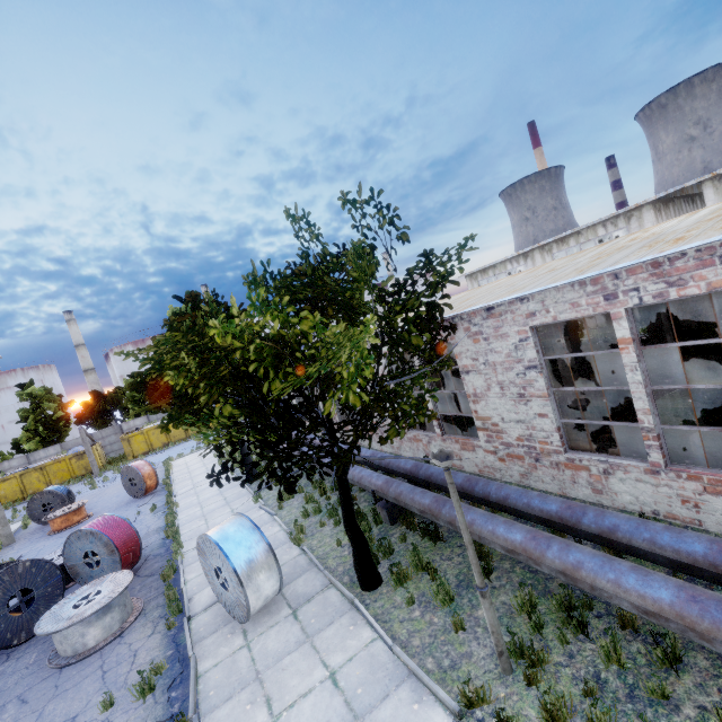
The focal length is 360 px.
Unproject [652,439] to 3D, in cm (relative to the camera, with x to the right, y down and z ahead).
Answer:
(555, 149, 688)

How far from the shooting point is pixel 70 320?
2591 inches

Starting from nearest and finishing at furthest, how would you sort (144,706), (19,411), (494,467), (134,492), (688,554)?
1. (688,554)
2. (144,706)
3. (494,467)
4. (134,492)
5. (19,411)

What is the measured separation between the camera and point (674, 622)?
415 cm

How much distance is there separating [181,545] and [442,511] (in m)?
9.75

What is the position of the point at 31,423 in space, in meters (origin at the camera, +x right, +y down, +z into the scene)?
(-36.68, 6.96, 40.12)

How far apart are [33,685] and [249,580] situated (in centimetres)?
570

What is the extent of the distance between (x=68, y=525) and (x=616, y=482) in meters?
25.1

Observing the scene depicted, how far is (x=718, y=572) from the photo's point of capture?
455 centimetres

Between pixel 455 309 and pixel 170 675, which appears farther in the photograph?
pixel 455 309

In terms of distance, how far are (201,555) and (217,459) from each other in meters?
17.8

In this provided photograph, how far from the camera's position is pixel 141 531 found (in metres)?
15.5

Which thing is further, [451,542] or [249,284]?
[451,542]

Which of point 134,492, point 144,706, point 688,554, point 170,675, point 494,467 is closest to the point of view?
point 688,554

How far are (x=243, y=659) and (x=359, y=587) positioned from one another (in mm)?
2546

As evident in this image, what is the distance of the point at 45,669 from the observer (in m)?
8.41

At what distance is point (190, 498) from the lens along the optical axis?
59.5 feet

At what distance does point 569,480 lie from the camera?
8.66 m

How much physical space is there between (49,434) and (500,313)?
50.0 meters

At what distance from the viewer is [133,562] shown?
11.8 m

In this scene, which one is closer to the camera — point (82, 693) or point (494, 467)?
point (82, 693)

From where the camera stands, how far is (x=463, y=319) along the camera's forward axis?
9977 mm

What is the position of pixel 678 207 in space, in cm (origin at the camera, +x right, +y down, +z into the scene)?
(2258, -1095, 2567)
